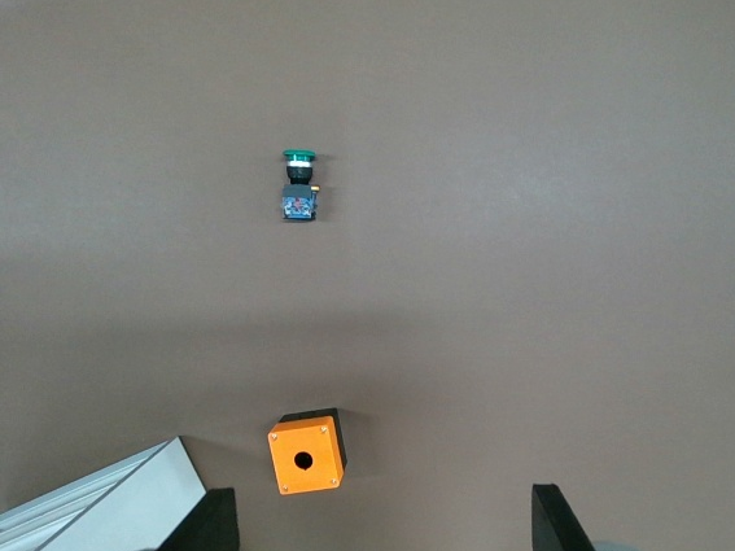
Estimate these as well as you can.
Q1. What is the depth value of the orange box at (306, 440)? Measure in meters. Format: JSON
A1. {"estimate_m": 0.58}

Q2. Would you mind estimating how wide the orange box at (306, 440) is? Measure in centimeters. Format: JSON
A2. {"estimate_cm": 8}

